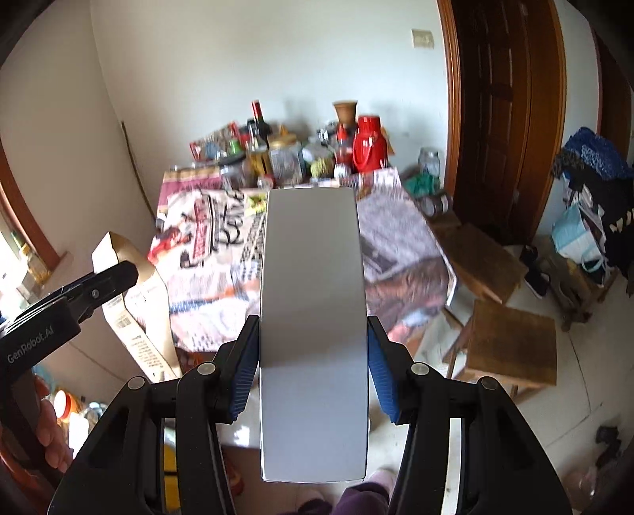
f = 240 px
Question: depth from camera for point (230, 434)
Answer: That's 84.9 cm.

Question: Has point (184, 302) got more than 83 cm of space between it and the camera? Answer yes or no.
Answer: No.

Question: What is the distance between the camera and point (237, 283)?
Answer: I'd estimate 48.1 cm.

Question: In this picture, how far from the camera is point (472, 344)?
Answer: Point (472, 344) sits about 54.6 cm away.

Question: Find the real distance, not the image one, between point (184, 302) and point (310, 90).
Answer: About 87.3 cm, straight-line.

